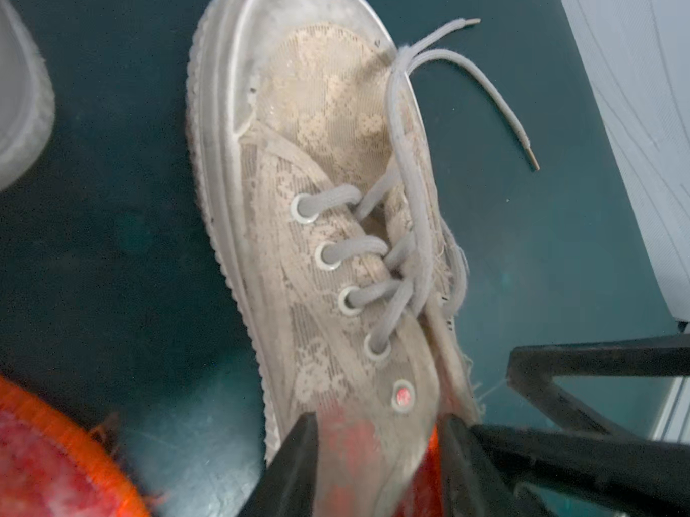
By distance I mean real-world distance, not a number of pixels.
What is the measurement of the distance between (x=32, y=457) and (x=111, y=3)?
0.144m

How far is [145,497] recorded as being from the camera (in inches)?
4.99

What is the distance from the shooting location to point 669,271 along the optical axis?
354 millimetres

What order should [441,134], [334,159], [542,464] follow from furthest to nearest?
[441,134] > [334,159] > [542,464]

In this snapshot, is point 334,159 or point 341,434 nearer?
point 341,434

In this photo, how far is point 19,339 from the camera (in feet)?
0.380

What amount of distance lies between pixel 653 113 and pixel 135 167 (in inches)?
17.05

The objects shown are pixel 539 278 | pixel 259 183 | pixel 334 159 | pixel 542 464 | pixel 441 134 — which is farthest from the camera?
pixel 539 278

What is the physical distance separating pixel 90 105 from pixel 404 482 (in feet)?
0.496

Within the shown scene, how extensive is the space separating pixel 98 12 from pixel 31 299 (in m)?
0.096

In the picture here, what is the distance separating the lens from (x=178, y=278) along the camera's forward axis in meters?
0.136

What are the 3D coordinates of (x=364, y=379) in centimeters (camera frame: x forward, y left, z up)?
(9.2, -0.6, -3.0)

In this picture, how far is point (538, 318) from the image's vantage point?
0.229m

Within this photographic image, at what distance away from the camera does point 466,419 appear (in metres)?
0.092

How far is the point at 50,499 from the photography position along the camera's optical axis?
112 mm

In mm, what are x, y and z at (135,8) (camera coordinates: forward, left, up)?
(135, 78, 89)

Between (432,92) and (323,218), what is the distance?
0.139 metres

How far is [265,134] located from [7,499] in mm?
122

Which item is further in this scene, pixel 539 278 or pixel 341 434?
pixel 539 278

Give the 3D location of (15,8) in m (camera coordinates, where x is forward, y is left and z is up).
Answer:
(0.120, 0.105, 0.076)

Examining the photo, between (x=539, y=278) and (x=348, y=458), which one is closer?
(x=348, y=458)

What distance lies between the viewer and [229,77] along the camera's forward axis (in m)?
0.104

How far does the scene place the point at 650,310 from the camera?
30.8cm
